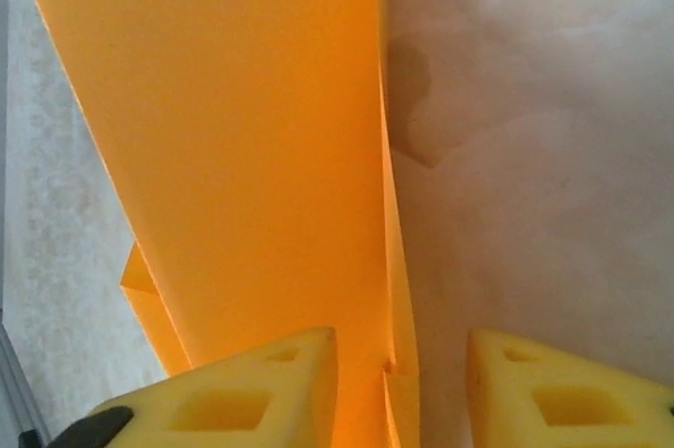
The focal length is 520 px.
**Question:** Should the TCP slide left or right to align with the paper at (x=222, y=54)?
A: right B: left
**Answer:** B

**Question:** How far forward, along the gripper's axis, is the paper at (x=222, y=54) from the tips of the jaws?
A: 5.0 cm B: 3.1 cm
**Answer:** B

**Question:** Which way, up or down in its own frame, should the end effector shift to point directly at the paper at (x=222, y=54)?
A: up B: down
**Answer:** A

